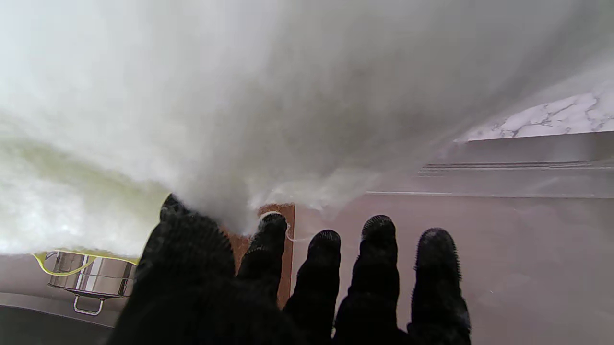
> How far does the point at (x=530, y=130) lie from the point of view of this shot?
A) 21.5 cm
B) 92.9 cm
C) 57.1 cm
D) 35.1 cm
D
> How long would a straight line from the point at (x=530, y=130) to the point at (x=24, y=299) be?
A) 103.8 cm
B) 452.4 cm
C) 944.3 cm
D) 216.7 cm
A
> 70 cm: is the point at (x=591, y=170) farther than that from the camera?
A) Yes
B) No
B
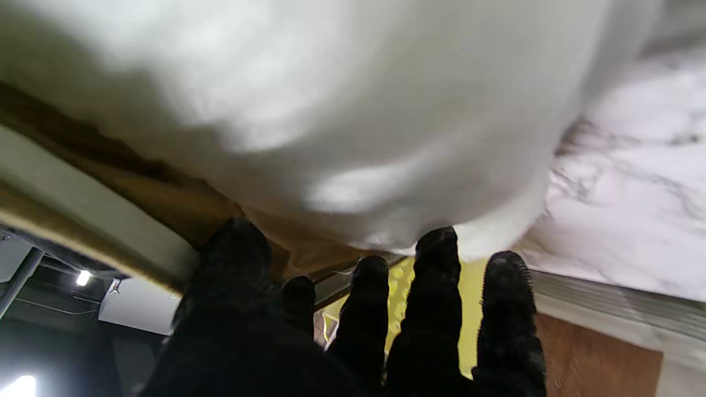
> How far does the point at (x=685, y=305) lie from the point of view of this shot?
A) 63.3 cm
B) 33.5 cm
B
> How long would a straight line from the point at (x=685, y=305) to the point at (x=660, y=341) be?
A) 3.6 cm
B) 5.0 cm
B
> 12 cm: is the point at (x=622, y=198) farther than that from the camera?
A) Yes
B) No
A
